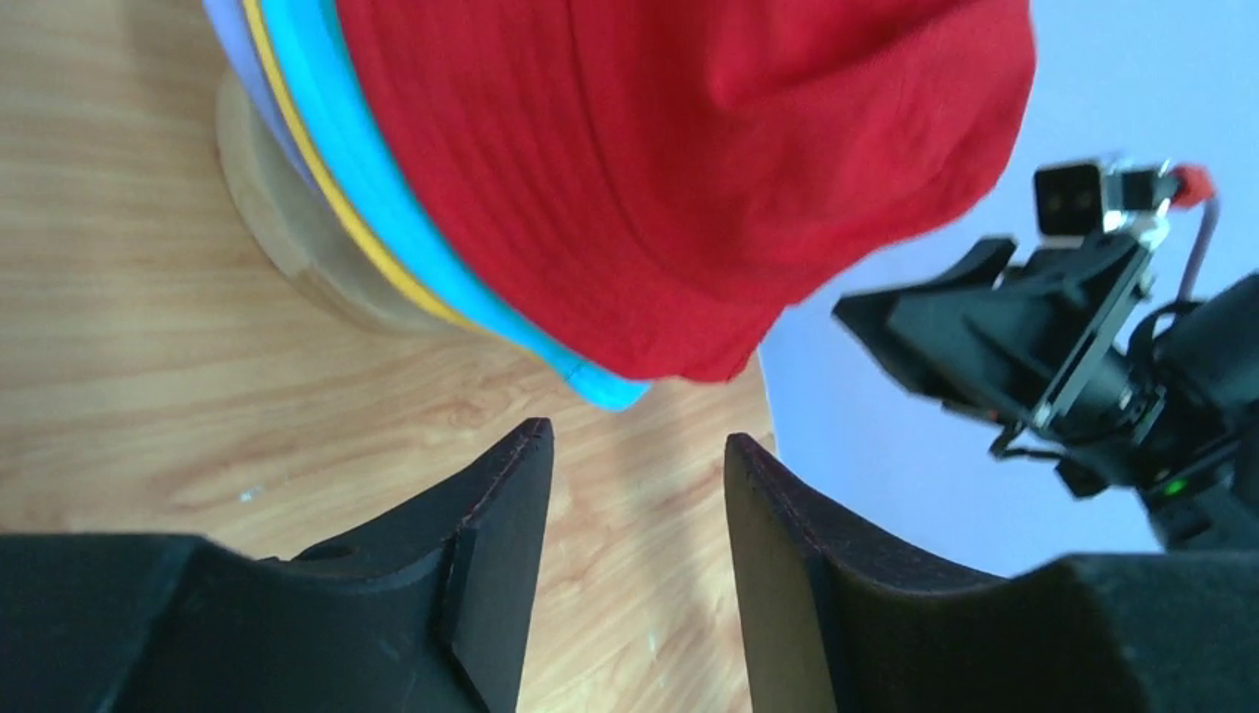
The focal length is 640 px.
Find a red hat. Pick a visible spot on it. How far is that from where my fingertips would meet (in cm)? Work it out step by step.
Where the fingertips would meet: pixel (638, 442), depth ≈ 14.9 cm
Red hat: pixel (667, 155), depth ≈ 16.4 cm
Forward = object depth − fingertip depth = 16.4 − 14.9 = 1.5 cm
Right of the fingertips ≈ 0.7 cm
Down from the fingertips ≈ -7.2 cm
Distance = √(forward² + right² + down²) = √(1.5² + 0.7² + (-7.2)²) = 7.4 cm
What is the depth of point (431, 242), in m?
0.183
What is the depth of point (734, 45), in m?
0.145
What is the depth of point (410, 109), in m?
0.160
